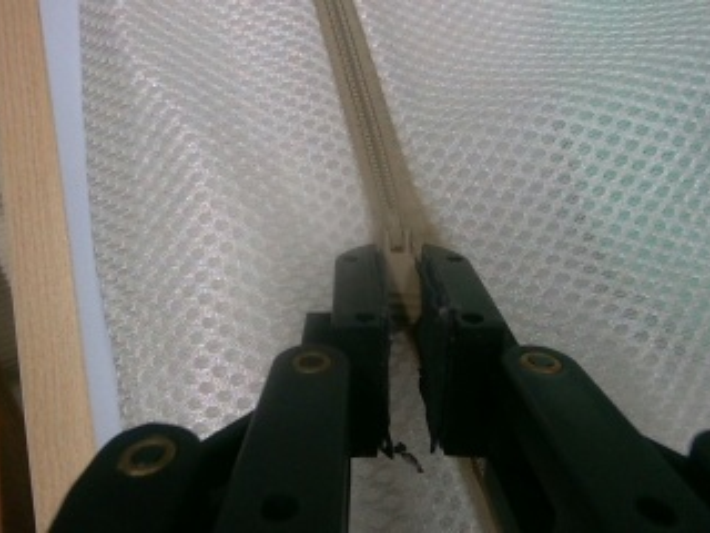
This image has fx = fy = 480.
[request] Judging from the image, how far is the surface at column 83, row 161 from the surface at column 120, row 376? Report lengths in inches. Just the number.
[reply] 2.5
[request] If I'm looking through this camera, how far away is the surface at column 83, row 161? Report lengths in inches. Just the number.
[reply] 5.4
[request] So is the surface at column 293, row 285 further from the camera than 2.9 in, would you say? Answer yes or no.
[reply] Yes.
